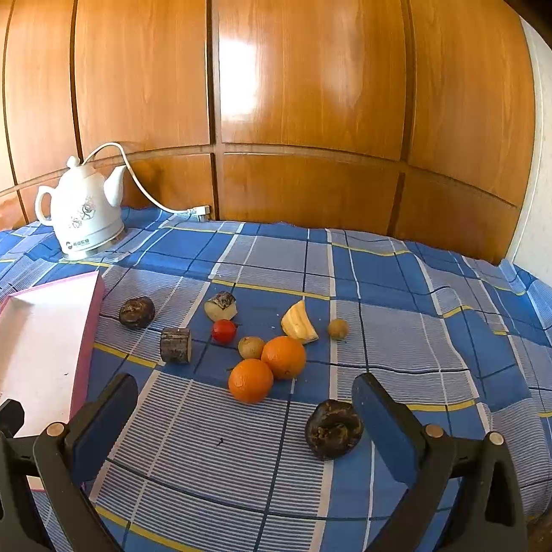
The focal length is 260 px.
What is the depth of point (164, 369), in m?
0.245
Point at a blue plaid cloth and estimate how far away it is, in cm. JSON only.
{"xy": [419, 305], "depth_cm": 31.5}
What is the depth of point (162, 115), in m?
0.433
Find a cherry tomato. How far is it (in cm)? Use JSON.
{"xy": [223, 330], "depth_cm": 26.7}
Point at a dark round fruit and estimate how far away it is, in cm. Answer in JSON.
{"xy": [333, 429], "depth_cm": 16.6}
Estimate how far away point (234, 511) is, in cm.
13.9
